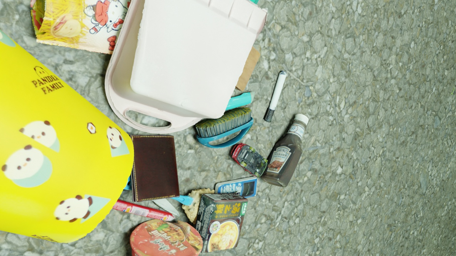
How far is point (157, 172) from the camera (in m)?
0.600
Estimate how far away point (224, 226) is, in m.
0.682
